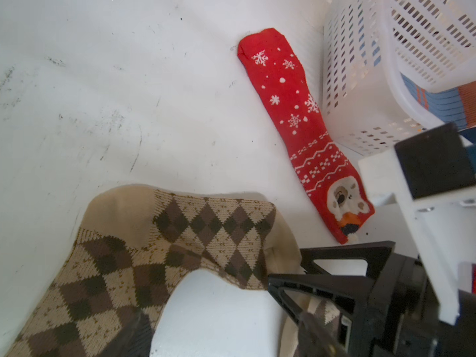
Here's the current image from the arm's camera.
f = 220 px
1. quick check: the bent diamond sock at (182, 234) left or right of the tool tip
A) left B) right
A) left
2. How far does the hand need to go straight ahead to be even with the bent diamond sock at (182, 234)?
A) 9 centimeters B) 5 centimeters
A) 9 centimeters
